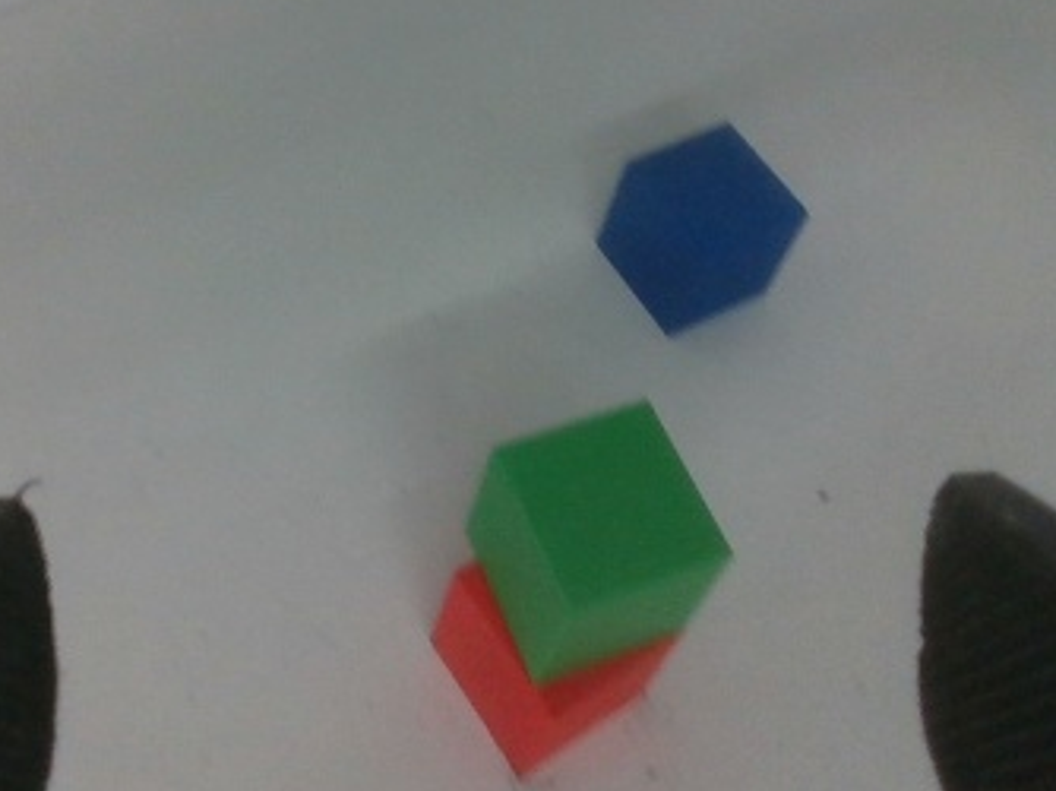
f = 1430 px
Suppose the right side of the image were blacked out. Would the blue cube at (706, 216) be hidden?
yes

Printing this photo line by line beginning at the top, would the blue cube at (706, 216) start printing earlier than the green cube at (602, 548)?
yes

